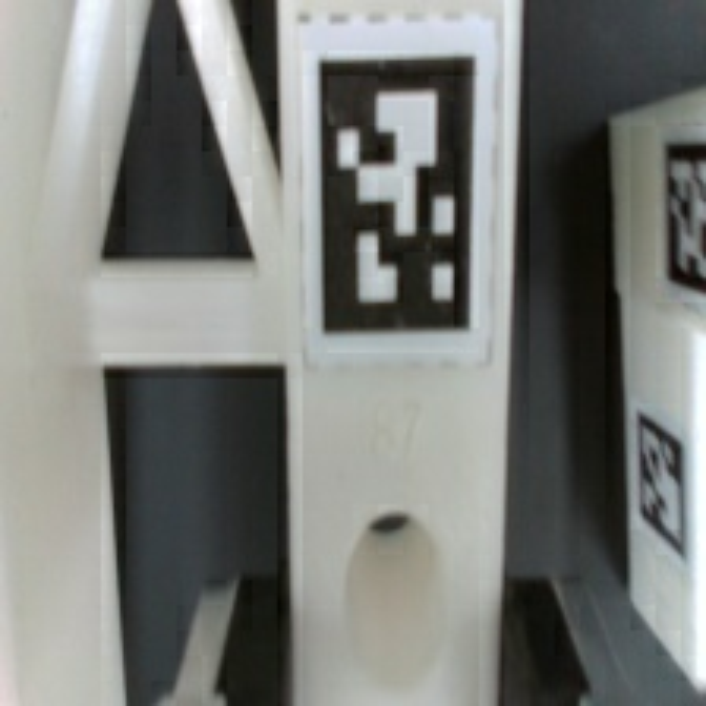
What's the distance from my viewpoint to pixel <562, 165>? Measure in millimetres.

141 mm.

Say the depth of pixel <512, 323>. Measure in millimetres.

144 mm.

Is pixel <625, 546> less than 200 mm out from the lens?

Yep.

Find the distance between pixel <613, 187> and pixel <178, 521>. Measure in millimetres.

137 mm.

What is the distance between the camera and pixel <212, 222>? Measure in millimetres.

140 mm.

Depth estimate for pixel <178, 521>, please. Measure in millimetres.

150 mm.

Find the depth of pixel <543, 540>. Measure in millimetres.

154 mm.

